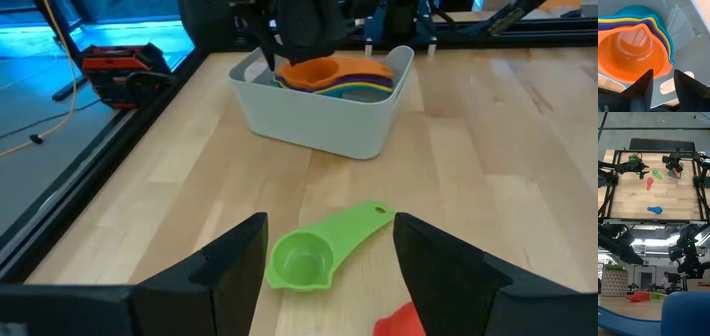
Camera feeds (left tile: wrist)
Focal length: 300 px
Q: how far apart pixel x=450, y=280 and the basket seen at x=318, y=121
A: 26.9 cm
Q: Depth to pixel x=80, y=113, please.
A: 209.3 cm
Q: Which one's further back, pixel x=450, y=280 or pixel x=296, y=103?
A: pixel x=296, y=103
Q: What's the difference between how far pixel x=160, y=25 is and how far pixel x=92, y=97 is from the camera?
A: 92.5 cm
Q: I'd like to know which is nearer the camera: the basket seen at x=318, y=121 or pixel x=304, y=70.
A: the basket seen at x=318, y=121
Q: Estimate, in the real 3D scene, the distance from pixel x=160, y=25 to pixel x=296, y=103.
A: 353.6 cm
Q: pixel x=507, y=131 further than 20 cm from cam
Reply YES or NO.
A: YES
